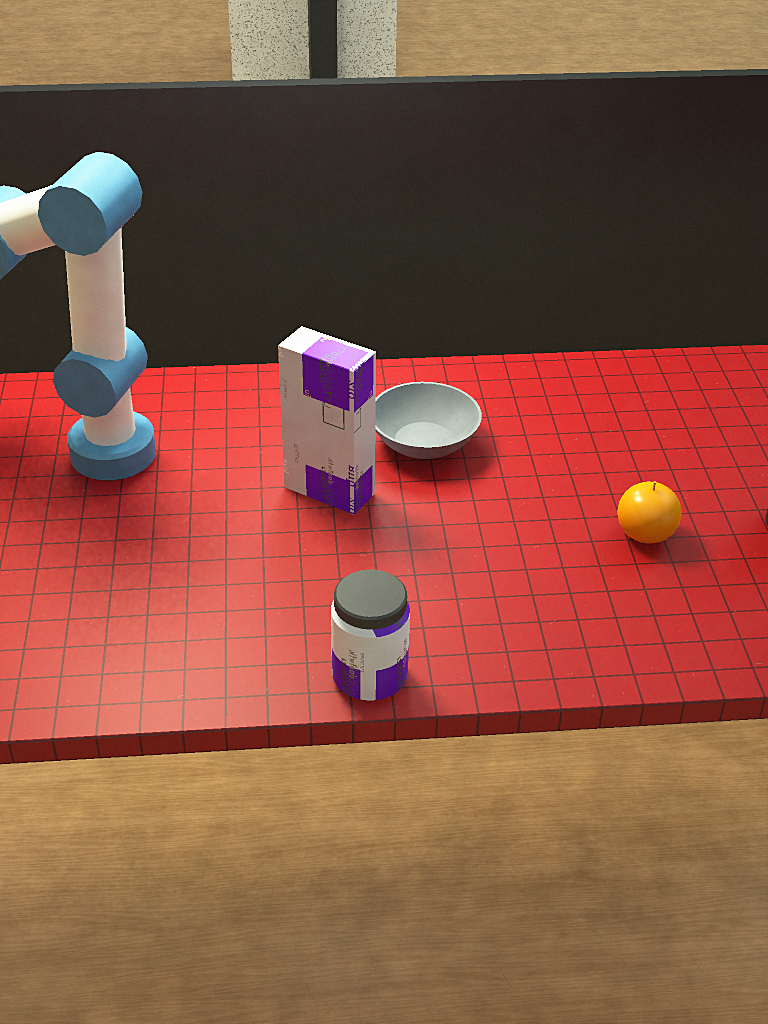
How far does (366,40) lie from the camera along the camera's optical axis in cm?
418.8

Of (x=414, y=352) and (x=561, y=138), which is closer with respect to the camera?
(x=561, y=138)

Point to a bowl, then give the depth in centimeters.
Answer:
(426, 419), 150.9 centimeters

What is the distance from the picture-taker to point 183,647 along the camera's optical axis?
1.237 m

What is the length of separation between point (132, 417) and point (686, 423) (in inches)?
24.42

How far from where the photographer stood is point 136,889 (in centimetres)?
200.3

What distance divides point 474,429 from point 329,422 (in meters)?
0.187

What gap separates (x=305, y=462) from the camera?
138.1cm

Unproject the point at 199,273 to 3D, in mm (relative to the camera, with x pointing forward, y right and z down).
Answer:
(1847, -255, -330)

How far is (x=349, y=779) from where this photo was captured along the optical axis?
7.112 feet

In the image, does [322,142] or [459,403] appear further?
[322,142]

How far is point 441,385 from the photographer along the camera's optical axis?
1.503m

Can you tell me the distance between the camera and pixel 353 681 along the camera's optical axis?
1.171m

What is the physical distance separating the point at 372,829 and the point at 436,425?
84.1 centimetres

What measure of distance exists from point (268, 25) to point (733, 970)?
321.5 cm

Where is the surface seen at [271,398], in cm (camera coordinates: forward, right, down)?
(154.8, -13.0, -13.2)

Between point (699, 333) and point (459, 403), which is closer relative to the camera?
point (459, 403)

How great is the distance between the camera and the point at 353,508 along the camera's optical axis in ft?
4.533
